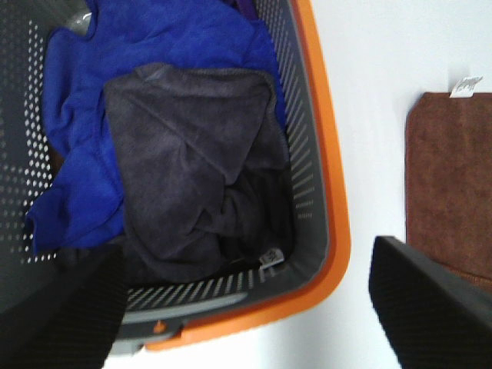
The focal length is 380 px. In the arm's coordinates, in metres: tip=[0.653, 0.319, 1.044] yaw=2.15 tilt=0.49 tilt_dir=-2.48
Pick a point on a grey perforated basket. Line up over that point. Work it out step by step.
Grey perforated basket: at (304, 278)
Going straight down, the gripper lands at: (249, 231)
Error right in the picture ≈ 0.040 m
Error up in the picture ≈ -0.026 m
Picture right, in the arm's axes = (cos(yaw), sin(yaw)) = (cos(2.15), sin(2.15)) = (-0.547, 0.837)
Picture up, in the arm's axes = (-sin(yaw), cos(yaw)) = (-0.837, -0.547)
Move = error right × picture right + error up × picture up = 0.040 × (-0.547, 0.837) + (-0.026) × (-0.837, -0.547) = (0.000, 0.048) m
New position = tip + move = (0.653, 0.319) + (0.000, 0.048) = (0.653, 0.367) m
Distance to move = √(0.000² + 0.048²) = 0.048 m
Lined up to begin with (within 0.02 m)? 0.048 ≥ 0.02, so no
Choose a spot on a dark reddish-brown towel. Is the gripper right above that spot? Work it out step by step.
Dark reddish-brown towel: at (448, 136)
Going straight down, the gripper lands at: (249, 231)
Error right in the picture ≈ 0.229 m
Error up in the picture ≈ 0.112 m
Picture right, in the arm's axes = (cos(yaw), sin(yaw)) = (cos(2.15), sin(2.15)) = (-0.547, 0.837)
Picture up, in the arm's axes = (-sin(yaw), cos(yaw)) = (-0.837, -0.547)
Move = error right × picture right + error up × picture up = 0.229 × (-0.547, 0.837) + 0.112 × (-0.837, -0.547) = (-0.219, 0.130) m
New position = tip + move = (0.653, 0.319) + (-0.219, 0.130) = (0.434, 0.449) m
Distance to move = √((-0.219)² + 0.130²) = 0.255 m
Lined up (within 0.02 m)? 0.255 ≥ 0.02, so no
